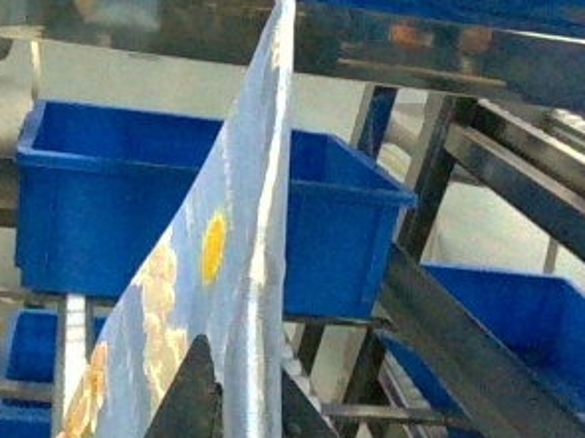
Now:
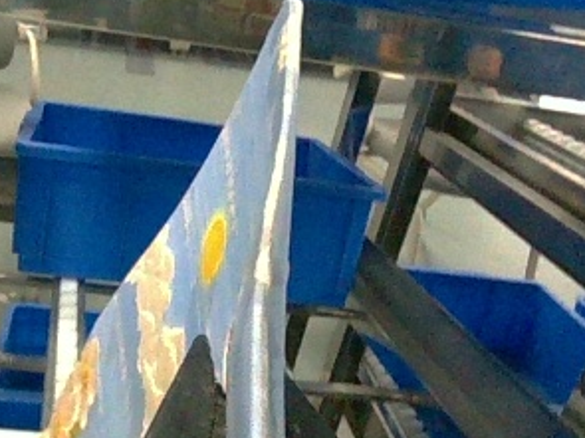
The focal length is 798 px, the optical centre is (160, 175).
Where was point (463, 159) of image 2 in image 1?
[489, 154]
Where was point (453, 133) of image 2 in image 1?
[481, 128]
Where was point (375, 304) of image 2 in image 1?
[402, 313]
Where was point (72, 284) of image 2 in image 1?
[79, 301]
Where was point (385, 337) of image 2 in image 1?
[412, 348]
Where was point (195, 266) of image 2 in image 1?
moved
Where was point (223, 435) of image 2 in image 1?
on the gripper
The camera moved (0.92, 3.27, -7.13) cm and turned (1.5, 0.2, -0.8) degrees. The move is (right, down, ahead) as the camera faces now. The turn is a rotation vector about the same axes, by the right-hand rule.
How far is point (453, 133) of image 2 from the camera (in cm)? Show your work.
Same point in image 1: (481, 128)
Lens distortion: small
With the camera's turn undone = (481, 128) rotated by (-1.5, -0.2, 0.8) degrees = (478, 153)
Disparity in x = 478 − 453 = 25 px
Pixels from centre = 478 − 160 = 318 px
Depth = (focal length × move right − pixels from centre × move ahead) ÷ disparity = (798 × 0.92 − 318 × (-7.13)) ÷ 25 = (734.16 − (-2267.34)) ÷ 25 = 3001.5 ÷ 25 = 120.1 cm
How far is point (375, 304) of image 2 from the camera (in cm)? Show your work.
Same point in image 1: (402, 313)
Lens distortion: small
With the camera's turn undone = (402, 313) rotated by (-1.5, -0.2, 0.8) degrees = (398, 338)
Disparity in y = 338 − 304 = 34 px
Pixels from centre = 338 − 175 = 163 px
Depth = (focal length × move down − pixels from centre × move ahead) ÷ disparity = (798 × 3.27 − 163 × (-7.13)) ÷ 34 = (2609.46 − (-1162.19)) ÷ 34 = 3771.65 ÷ 34 = 110.9 cm
